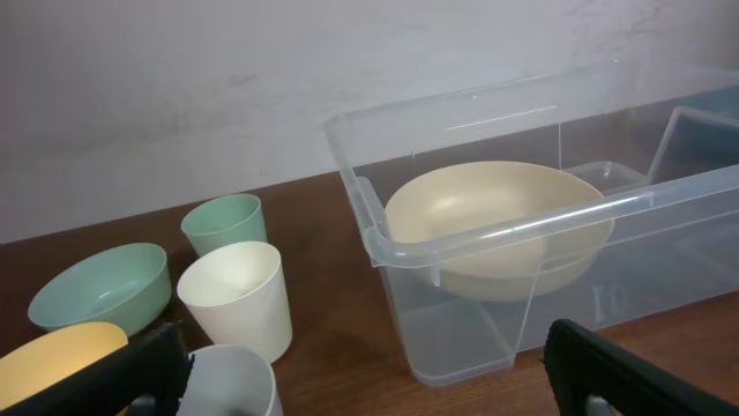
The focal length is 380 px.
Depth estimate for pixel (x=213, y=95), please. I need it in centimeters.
around 53.9 cm
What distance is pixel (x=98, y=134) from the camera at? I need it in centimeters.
around 53.3 cm
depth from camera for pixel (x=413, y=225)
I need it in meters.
around 0.386 m
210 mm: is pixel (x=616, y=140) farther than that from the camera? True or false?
true
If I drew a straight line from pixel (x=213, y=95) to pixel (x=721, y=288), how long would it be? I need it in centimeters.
around 60.7 cm
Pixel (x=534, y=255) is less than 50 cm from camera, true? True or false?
true
